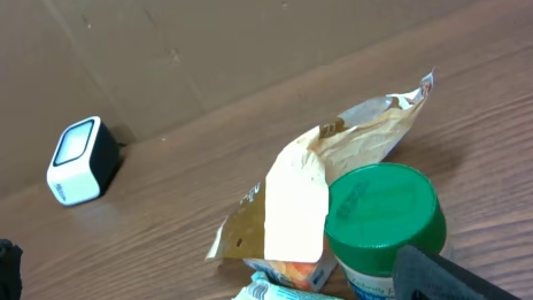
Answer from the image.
If you read the photo like a line of Hebrew text, does the white barcode scanner come before or after the middle?
a) before
b) after
Answer: b)
If the lens is focused on the white barcode scanner, should I tell the photographer to turn the focus farther or nearer to sharpen the green-lidded jar?
a) nearer
b) farther
Answer: a)
If this photo were printed on thin paper and viewed from the front, which side would the green-lidded jar be on, left or right?
a) left
b) right
Answer: b)
If a scanner swept across the photo starting from its left edge, which would it reach first, the white barcode scanner or the green-lidded jar?
a) the white barcode scanner
b) the green-lidded jar
Answer: a)
If the gripper traveled in a straight line from the camera to each object, which trip would be shorter, the white barcode scanner or the green-lidded jar?
a) the green-lidded jar
b) the white barcode scanner
Answer: a)
